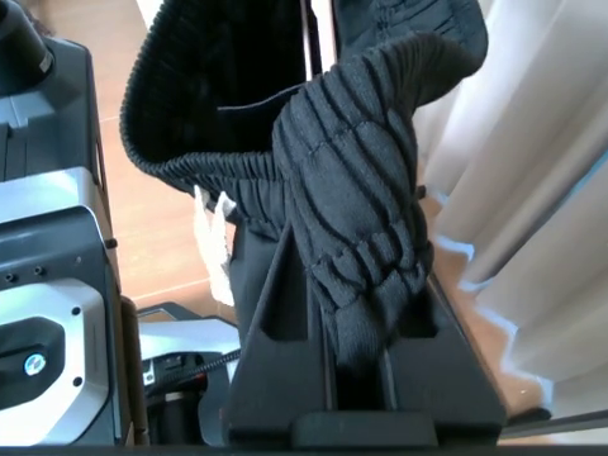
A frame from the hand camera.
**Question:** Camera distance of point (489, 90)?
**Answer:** about 992 mm

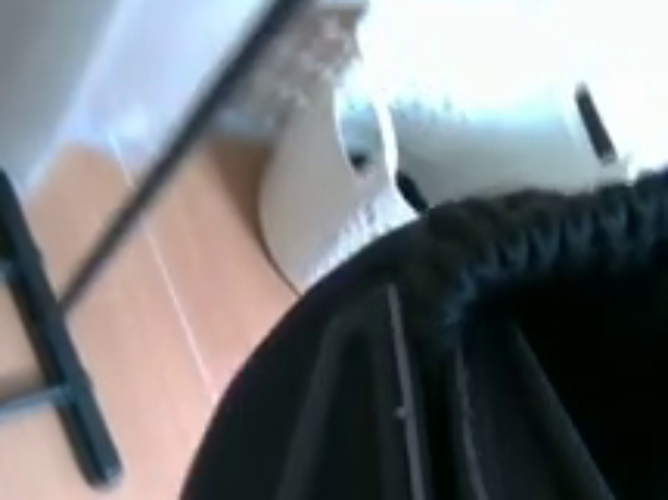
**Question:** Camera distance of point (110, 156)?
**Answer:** about 1391 mm

